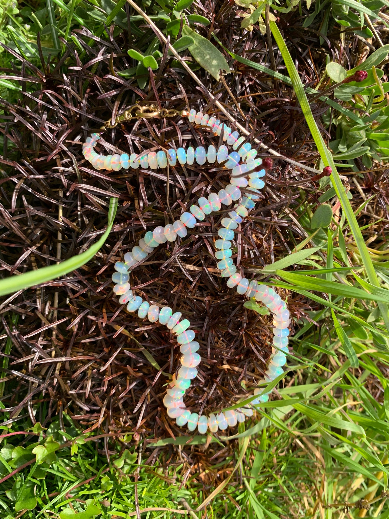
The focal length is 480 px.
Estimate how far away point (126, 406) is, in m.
0.201
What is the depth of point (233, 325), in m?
0.199
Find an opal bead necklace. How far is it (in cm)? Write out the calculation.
Position in the image: (222, 255)
Edges: (186, 112), (220, 428)
Span in the image = sqrt((220 - 186)^2 + (428 - 112)^2) = 318 px
Actual span: about 12.3 cm
Depth = focal length * actual span / span in the image = 480 * 12.3 / 318 = 18.6 cm
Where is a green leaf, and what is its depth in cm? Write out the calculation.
Position in the image: (206, 54)
Edges: (184, 27), (226, 73)
Span in the image = sqrt((226 - 184)^2 + (73 - 27)^2) = 62 px
Actual span: about 2.3 cm
Depth = focal length * actual span / span in the image = 480 * 2.3 / 62 = 17.8 cm
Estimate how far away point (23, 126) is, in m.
0.186
